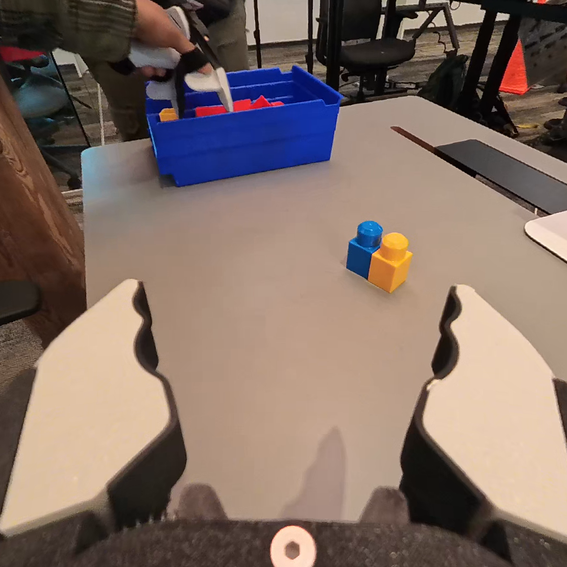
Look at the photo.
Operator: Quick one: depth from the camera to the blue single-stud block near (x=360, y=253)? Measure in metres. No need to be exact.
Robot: 0.40
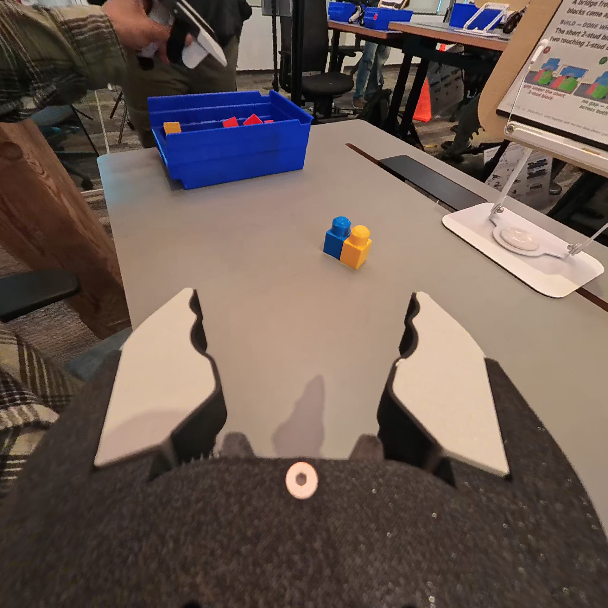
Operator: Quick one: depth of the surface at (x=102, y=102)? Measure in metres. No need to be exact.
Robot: 3.01
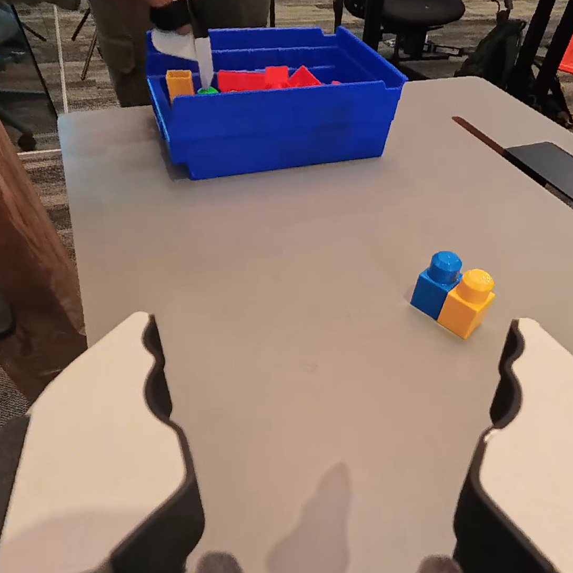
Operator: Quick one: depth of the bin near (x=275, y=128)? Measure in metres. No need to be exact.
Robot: 0.54
